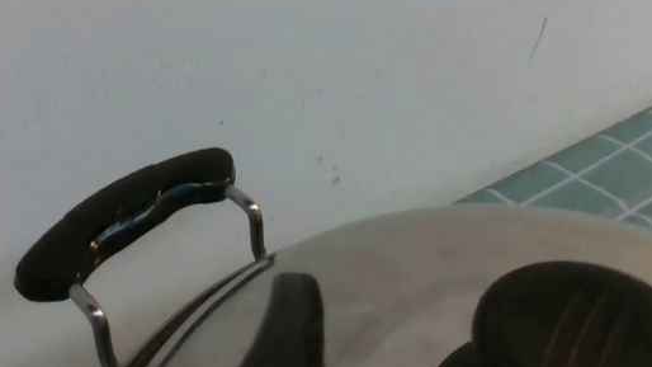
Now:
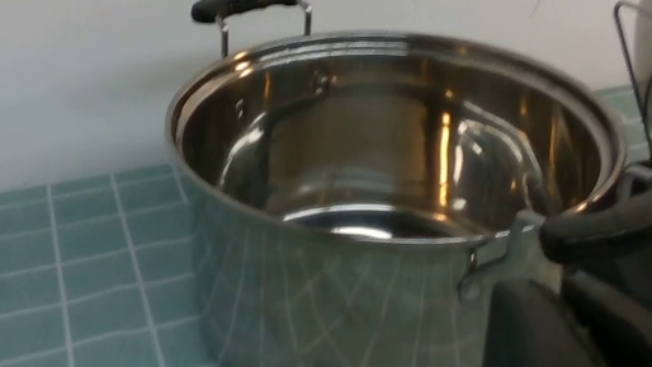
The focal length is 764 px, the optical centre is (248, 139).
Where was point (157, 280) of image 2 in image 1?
out of view
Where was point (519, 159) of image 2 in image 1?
out of view
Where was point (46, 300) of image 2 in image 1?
out of view
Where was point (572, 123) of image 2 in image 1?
out of view
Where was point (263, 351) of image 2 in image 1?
out of view
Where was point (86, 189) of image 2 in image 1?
out of view
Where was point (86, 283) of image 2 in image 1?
out of view
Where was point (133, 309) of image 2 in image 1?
out of view
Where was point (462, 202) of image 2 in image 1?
out of view
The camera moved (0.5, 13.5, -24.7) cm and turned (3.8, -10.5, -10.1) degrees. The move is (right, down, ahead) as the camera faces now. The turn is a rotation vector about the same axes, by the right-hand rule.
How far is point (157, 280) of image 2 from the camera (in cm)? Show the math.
In image 1: out of view, so can't triangulate
Depth ≈ 51.6 cm
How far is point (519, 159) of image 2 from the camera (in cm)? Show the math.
In image 1: out of view, so can't triangulate
Depth ≈ 47.8 cm
